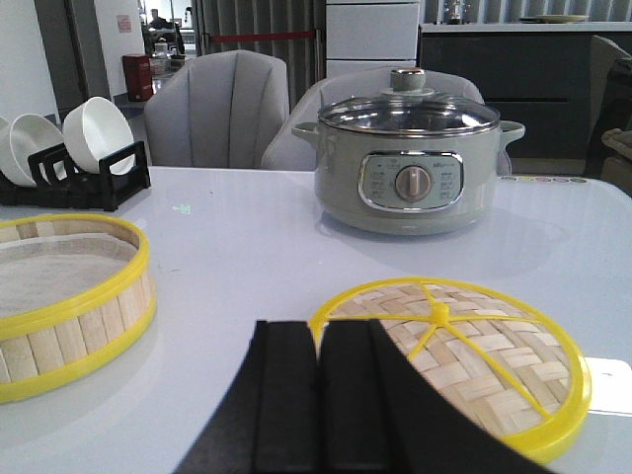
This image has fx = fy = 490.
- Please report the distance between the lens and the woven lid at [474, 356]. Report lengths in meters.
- 0.349 meters.
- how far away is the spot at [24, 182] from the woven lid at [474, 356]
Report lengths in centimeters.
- 68.4 centimeters.
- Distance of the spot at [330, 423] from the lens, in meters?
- 0.086 meters.
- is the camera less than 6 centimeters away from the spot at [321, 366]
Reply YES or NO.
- NO.
